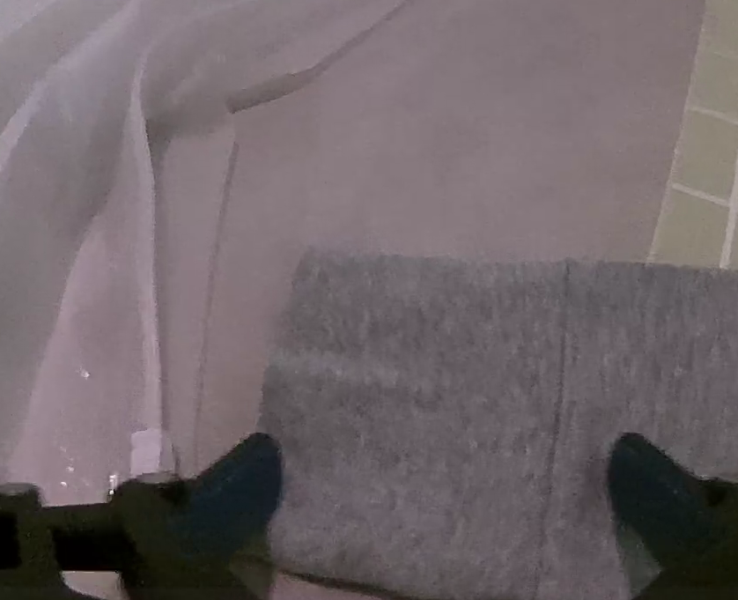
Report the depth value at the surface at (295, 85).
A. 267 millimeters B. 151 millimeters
A.

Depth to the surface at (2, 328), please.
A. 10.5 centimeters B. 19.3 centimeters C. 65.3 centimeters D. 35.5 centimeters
B.

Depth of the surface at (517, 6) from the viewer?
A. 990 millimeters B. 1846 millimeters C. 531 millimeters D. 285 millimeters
D.

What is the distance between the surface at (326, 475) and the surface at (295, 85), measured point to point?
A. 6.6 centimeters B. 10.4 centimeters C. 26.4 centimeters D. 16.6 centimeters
D.

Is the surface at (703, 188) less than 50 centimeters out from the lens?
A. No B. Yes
B.

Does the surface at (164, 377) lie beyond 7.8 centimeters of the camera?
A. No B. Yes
B.

